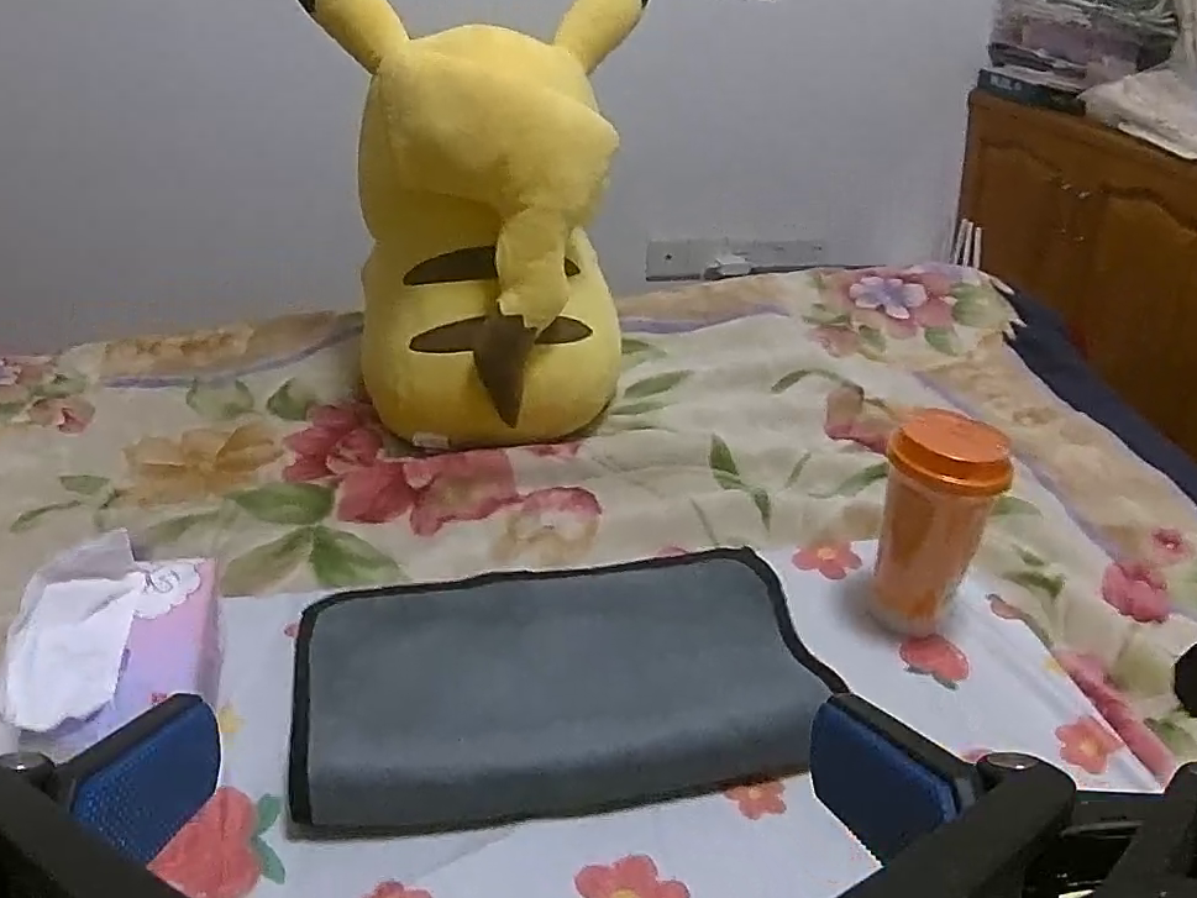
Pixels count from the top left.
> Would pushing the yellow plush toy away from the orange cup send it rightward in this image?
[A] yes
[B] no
B
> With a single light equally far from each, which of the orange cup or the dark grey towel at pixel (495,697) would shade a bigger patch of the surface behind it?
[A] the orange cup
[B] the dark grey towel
B
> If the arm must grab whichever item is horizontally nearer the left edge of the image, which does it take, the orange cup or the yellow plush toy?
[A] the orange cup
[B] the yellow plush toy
B
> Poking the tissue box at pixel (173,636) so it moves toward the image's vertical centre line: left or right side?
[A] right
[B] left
B
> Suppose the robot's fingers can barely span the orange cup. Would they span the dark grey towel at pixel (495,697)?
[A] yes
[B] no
B
